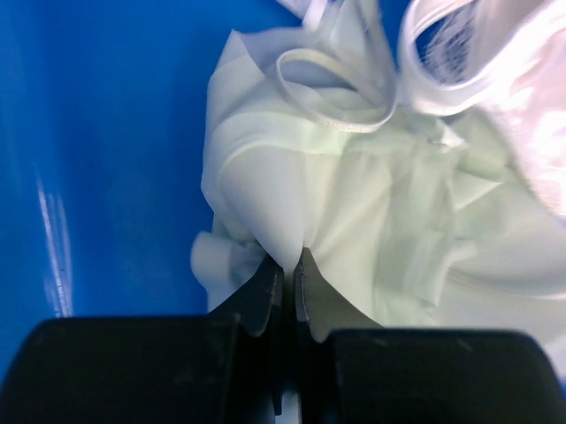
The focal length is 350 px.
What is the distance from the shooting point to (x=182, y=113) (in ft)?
0.54

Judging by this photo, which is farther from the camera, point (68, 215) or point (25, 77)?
point (68, 215)

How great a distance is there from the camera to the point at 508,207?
16.4cm

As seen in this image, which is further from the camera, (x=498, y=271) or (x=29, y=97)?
(x=498, y=271)

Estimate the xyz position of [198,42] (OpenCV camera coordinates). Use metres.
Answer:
(-0.041, -0.078, 0.158)

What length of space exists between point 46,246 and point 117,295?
0.133 ft

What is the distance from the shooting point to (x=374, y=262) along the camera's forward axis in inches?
6.52

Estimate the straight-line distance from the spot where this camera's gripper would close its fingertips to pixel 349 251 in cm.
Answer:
2.9

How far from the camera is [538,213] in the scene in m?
0.16

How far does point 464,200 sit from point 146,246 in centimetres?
15.9

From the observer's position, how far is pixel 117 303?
0.581 feet

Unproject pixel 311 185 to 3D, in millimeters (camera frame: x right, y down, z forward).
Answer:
(10, -12, 148)

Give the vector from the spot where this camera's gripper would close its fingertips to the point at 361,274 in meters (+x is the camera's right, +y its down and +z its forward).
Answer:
(0.034, 0.010, 0.013)

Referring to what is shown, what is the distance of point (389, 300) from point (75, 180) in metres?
0.16

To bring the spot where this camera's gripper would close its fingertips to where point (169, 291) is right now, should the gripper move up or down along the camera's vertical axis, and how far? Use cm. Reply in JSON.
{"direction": "down", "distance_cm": 2.2}

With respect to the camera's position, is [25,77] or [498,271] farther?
[498,271]

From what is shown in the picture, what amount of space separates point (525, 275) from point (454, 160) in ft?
0.23

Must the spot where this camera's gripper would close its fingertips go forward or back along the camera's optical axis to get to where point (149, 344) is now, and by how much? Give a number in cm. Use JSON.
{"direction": "back", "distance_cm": 11.6}

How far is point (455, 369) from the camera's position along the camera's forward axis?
0.03 meters

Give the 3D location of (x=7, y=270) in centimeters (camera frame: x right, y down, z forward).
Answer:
(-12.9, 2.7, 15.7)

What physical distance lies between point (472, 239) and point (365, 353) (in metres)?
0.16

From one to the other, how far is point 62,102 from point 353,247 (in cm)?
14.8

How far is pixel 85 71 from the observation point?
155mm

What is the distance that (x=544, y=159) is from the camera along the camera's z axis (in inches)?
5.94

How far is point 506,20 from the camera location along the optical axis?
13.3 centimetres
